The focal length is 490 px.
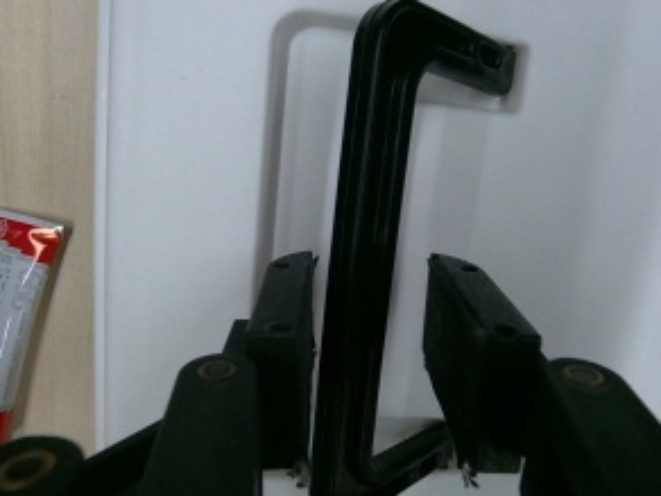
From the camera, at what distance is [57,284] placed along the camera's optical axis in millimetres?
242

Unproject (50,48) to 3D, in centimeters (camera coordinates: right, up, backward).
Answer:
(-12.8, 9.1, -22.3)

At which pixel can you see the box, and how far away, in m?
(1, 325), 0.225 m

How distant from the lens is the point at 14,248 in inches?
8.97

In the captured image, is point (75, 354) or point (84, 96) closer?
point (84, 96)

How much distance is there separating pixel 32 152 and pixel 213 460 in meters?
0.23

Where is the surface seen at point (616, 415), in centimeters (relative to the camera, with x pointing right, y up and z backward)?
(3.4, -2.0, -5.9)

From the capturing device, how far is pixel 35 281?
23.0 centimetres

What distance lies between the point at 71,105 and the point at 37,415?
159 mm

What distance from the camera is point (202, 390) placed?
0.209 ft

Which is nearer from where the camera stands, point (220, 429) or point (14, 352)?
point (220, 429)

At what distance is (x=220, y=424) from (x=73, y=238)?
0.22 meters

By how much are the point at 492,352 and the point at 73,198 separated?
22.6 cm

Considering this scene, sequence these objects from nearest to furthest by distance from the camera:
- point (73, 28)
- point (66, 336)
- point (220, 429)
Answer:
point (220, 429) < point (73, 28) < point (66, 336)

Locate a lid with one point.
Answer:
(610, 211)

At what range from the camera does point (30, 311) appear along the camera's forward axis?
232 mm

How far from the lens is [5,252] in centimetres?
22.8

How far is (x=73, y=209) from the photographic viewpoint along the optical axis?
0.780 ft

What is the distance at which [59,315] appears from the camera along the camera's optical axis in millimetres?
245
